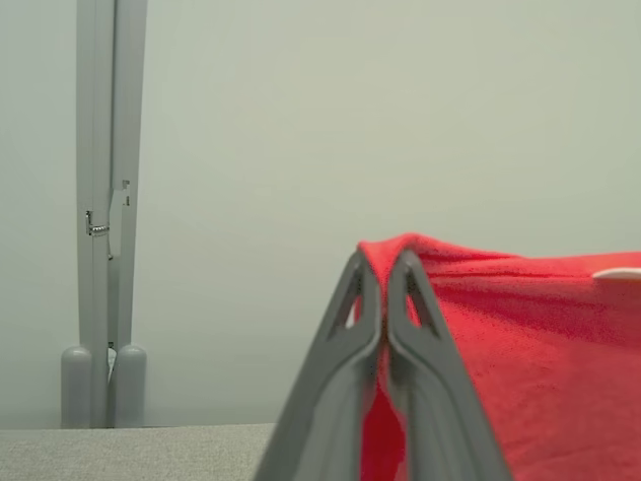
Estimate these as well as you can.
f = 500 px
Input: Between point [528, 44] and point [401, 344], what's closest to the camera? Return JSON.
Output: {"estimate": "point [401, 344]"}
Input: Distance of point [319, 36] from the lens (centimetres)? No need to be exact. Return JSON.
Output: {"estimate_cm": 59}
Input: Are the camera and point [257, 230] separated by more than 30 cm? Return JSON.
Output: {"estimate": true}
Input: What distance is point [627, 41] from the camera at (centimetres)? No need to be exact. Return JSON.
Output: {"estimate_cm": 63}
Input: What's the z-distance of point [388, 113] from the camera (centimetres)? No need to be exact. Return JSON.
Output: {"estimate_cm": 64}
